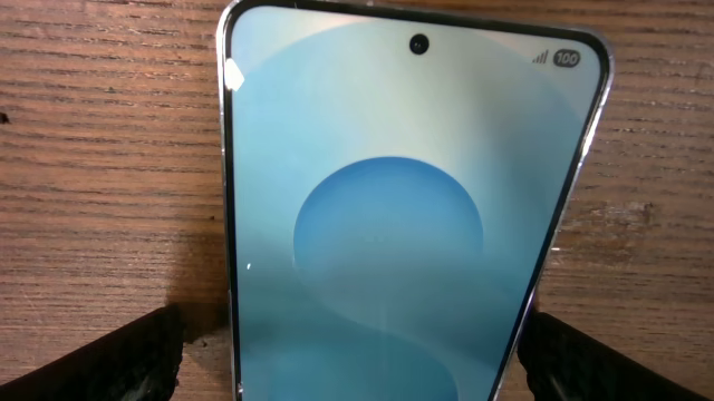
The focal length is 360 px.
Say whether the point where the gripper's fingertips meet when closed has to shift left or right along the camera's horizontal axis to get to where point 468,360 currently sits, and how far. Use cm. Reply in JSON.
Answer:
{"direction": "right", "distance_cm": 3.0}

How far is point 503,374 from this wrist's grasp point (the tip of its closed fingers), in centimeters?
4.2

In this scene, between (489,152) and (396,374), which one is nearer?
(489,152)

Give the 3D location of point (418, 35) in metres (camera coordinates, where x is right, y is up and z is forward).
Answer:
(0.011, 0.030, 0.065)

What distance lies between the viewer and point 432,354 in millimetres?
93

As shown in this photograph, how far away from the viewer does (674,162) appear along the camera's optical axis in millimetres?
82

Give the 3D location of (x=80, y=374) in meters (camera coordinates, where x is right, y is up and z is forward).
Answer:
(-0.049, -0.031, 0.063)

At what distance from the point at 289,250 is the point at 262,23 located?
0.150 ft

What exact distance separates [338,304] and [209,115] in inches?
2.03

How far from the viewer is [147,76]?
74mm

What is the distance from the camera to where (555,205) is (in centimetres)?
7.7

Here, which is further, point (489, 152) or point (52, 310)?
point (52, 310)

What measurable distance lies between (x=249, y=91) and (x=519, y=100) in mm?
51

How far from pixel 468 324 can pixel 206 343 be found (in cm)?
7.1

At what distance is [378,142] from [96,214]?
0.227 feet

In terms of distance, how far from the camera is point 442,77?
0.07 meters

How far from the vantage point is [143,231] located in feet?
0.28

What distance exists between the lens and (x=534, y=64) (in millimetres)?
67

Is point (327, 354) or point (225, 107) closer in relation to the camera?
point (225, 107)

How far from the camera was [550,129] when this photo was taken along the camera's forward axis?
0.233 ft

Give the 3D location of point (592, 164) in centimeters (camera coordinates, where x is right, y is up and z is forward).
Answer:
(5.4, 0.9, 8.2)

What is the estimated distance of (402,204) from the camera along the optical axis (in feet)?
0.25

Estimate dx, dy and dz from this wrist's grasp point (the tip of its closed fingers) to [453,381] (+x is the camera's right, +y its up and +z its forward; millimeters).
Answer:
(27, -14, 1)

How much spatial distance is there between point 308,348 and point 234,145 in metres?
0.05
